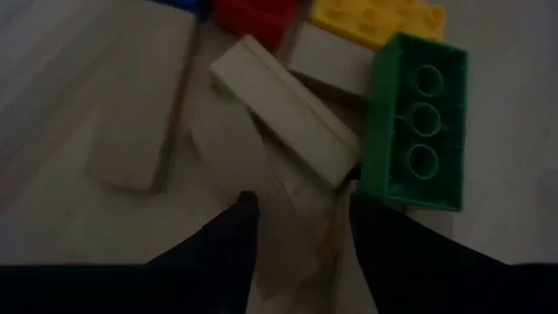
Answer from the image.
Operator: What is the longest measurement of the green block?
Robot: 6.1 centimeters
